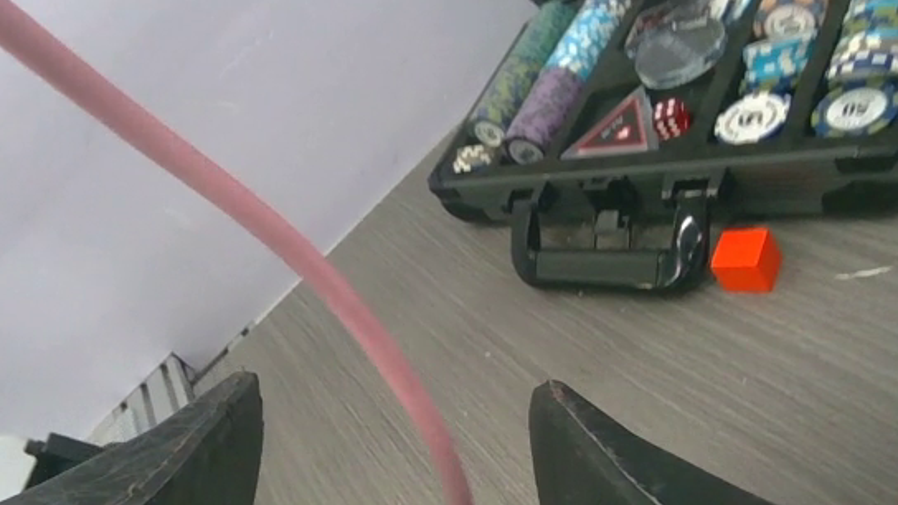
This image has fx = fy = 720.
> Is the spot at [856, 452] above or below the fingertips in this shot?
below
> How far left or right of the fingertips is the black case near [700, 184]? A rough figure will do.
17 cm to the right
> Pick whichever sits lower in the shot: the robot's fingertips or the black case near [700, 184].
the robot's fingertips
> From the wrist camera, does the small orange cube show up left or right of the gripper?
right
